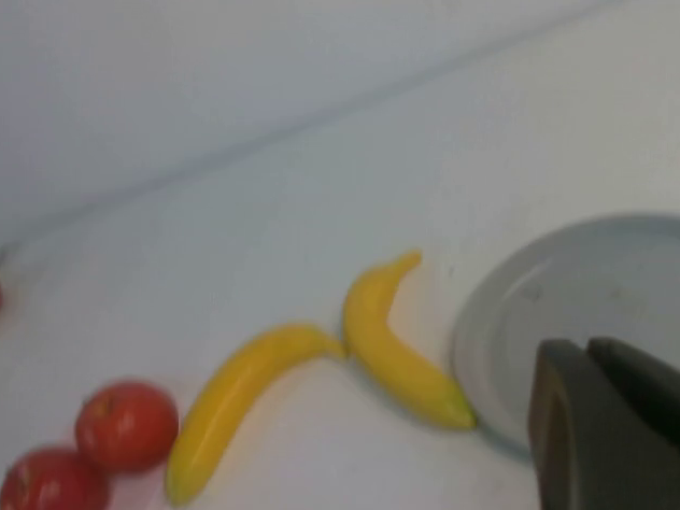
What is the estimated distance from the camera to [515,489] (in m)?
0.383

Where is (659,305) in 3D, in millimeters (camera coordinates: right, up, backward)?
(201, -32, -416)

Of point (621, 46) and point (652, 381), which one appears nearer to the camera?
point (652, 381)

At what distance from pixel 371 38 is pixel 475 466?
525mm

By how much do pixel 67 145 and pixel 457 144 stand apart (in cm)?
50.7

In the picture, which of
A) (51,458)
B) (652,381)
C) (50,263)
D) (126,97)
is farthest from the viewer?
(50,263)

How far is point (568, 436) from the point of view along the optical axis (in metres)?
0.096

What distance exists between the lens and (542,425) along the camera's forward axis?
114 millimetres

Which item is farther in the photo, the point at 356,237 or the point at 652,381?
the point at 356,237

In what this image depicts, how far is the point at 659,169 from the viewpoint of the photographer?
0.509 meters

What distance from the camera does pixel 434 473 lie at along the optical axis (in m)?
0.419

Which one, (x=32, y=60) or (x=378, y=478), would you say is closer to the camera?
(x=378, y=478)

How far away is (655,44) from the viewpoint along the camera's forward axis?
629 mm

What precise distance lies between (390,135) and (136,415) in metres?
0.444

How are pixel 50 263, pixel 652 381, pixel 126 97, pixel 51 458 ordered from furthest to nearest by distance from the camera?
pixel 50 263 > pixel 126 97 > pixel 51 458 > pixel 652 381

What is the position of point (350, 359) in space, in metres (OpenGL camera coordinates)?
(0.008, -0.087, -0.538)

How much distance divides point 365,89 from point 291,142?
0.136 meters

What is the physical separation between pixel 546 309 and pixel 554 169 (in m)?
0.167

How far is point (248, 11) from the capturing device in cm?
73.8

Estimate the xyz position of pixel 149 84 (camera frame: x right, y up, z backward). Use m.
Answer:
(-0.231, 0.207, -0.799)

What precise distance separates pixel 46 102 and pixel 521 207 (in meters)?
0.590

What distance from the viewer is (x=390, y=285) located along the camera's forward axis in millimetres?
547

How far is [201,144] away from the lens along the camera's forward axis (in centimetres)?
86.7
